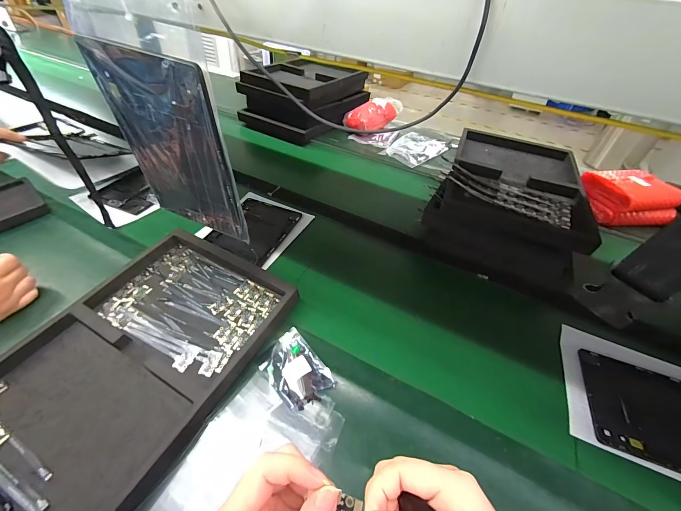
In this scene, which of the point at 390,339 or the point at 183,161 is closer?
the point at 183,161

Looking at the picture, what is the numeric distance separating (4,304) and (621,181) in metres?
1.323

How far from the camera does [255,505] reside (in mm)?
183

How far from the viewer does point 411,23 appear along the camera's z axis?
201 millimetres

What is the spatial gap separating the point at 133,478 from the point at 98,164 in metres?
0.664

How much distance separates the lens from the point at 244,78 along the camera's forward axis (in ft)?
3.456

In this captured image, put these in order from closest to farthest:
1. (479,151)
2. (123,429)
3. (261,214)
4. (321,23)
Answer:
(321,23)
(123,429)
(261,214)
(479,151)

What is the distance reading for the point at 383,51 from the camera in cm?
21.7

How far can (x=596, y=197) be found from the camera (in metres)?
0.795

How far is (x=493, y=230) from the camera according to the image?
632mm

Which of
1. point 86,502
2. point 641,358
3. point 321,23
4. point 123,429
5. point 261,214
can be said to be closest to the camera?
point 321,23

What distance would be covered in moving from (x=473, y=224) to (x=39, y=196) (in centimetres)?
96.7

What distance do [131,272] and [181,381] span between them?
0.248 m

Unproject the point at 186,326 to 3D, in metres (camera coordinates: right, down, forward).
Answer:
(-0.254, 0.116, 0.507)

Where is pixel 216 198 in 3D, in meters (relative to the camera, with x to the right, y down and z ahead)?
(-0.166, -0.076, 0.411)

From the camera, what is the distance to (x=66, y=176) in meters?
0.659

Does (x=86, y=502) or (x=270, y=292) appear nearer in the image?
(x=86, y=502)

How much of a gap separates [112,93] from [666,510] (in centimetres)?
80.8

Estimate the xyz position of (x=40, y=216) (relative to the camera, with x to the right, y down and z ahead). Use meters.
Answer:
(-0.668, -0.086, 0.684)

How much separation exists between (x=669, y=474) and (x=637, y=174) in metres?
0.753

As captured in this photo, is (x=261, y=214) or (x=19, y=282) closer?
(x=19, y=282)

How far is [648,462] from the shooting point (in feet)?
1.309

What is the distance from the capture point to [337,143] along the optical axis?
1053mm
